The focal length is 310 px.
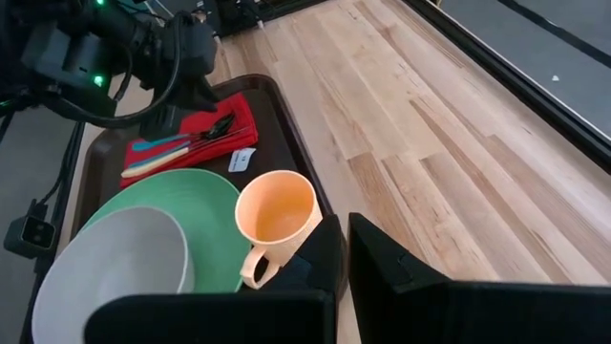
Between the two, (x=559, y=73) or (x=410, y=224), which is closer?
(x=410, y=224)

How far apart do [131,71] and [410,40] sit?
48.4cm

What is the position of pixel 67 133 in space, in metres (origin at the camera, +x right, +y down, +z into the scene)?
(-0.497, -0.080, 0.625)

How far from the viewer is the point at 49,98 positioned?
27.0 cm

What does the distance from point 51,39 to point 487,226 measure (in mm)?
469

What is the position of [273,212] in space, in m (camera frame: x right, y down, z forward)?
(-0.046, 0.049, 0.378)

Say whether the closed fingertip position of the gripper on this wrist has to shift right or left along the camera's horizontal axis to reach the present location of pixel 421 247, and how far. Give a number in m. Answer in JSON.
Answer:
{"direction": "right", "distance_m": 0.117}

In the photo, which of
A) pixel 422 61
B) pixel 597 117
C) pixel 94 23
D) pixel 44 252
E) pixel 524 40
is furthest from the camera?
pixel 524 40

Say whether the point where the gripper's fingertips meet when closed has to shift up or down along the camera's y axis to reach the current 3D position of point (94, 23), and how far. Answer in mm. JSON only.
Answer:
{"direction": "up", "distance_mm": 155}

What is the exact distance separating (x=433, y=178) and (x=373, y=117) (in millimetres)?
142

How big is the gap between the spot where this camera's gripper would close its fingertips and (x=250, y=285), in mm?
237

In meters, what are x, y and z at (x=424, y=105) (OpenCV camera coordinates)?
(0.177, -0.105, 0.488)

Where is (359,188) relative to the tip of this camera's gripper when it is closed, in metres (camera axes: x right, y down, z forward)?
(0.054, 0.003, 0.313)

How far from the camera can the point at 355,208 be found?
40.5 centimetres

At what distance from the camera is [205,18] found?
791 mm

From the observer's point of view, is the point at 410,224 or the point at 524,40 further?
the point at 524,40

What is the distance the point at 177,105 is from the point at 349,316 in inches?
12.14

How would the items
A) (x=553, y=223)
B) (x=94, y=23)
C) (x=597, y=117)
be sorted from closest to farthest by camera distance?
(x=94, y=23) → (x=553, y=223) → (x=597, y=117)

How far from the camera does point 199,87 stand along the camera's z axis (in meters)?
0.396

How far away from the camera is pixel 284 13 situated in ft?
2.448

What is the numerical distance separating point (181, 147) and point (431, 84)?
0.426 m

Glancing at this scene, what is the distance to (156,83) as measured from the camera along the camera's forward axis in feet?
1.190

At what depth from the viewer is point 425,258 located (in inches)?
13.89

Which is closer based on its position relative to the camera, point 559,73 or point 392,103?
point 392,103

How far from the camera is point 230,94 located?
0.589 metres

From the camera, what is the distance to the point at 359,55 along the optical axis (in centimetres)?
59.3

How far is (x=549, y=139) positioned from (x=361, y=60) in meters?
0.328
